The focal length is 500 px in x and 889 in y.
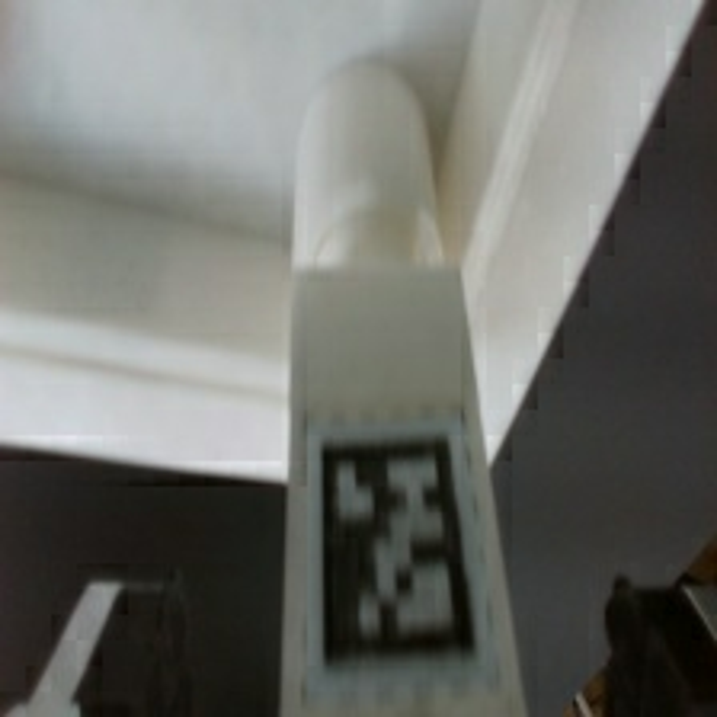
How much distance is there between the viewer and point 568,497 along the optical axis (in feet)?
0.70

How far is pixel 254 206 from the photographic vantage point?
134mm

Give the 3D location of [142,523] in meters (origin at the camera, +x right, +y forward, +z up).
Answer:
(-0.090, 0.207, -0.039)

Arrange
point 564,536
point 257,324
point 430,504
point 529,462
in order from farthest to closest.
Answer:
1. point 564,536
2. point 529,462
3. point 257,324
4. point 430,504

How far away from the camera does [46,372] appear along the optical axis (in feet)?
0.39

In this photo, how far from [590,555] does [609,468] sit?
42 millimetres

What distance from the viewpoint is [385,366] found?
8.1 centimetres

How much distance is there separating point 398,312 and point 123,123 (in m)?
0.08

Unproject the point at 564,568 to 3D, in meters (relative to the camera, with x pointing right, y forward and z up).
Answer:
(0.096, 0.243, -0.058)

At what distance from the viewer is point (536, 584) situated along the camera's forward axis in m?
0.25

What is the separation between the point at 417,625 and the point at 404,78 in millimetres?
76

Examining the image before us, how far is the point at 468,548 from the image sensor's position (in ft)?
0.23

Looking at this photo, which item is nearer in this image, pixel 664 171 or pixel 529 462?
pixel 664 171

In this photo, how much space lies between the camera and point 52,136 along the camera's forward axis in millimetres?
123

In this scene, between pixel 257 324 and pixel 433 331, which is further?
pixel 257 324

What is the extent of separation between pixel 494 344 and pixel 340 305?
0.06m

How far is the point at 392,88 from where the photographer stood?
109mm

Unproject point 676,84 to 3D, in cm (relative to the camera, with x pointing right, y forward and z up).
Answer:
(8.0, 13.0, 3.9)

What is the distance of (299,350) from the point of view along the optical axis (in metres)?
0.08

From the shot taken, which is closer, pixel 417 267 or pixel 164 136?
pixel 417 267

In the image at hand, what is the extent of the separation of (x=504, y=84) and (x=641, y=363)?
4.38 inches

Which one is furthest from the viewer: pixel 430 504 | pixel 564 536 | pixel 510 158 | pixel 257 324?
pixel 564 536

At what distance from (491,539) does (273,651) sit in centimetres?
22.0
